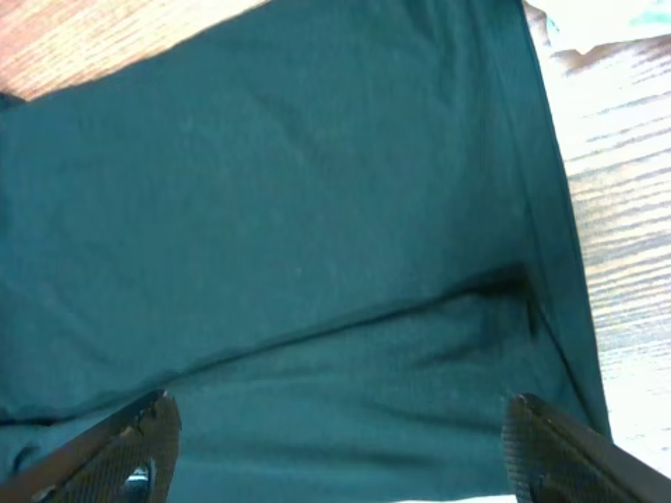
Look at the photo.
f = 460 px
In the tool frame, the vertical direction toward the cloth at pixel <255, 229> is down.
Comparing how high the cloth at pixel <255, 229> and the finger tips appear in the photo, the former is higher.
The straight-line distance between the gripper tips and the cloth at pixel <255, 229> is 21.9 cm.
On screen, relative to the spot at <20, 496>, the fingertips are higher.
